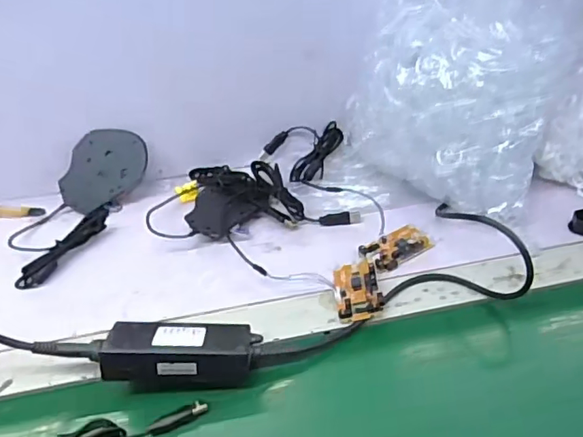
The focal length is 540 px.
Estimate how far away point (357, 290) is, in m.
0.52
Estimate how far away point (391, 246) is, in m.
0.57
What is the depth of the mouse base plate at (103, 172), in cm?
62.1
